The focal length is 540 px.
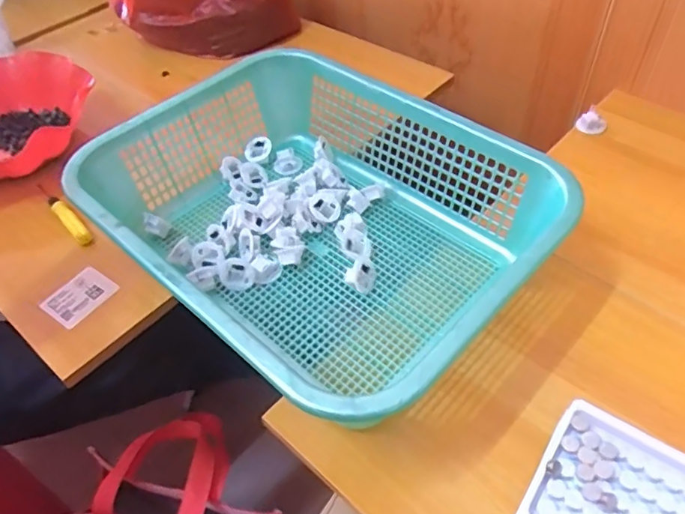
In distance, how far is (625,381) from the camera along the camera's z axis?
0.432 meters

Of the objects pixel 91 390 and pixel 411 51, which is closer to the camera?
pixel 91 390

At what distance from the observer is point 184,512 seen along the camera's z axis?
56.0 cm

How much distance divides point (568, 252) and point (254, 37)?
21.66 inches

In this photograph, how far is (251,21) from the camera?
2.590ft

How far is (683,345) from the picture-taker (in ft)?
1.473

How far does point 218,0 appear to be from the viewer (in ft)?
2.592

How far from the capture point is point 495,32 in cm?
77.1

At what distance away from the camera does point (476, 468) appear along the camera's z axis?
395 mm

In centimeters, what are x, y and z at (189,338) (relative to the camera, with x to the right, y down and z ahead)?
(-21.5, 11.4, 76.4)

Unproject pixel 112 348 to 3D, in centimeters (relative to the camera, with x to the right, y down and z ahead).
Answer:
(-21.0, 8.3, 49.4)

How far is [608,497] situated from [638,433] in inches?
2.06

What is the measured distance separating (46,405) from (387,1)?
772 mm

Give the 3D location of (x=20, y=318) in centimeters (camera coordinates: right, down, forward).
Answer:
(-33.6, 6.5, 56.7)

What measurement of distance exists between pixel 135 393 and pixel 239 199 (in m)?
0.350

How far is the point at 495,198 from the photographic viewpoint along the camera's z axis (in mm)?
510

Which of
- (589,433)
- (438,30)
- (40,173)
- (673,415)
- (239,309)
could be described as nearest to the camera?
(589,433)

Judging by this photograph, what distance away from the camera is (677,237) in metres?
0.531

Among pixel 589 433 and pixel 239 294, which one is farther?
pixel 239 294

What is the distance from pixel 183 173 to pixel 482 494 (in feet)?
1.418

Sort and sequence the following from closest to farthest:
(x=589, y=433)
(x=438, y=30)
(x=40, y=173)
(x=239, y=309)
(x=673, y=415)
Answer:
(x=589, y=433) → (x=673, y=415) → (x=239, y=309) → (x=40, y=173) → (x=438, y=30)

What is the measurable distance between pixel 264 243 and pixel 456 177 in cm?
19.9

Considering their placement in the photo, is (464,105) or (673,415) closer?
(673,415)
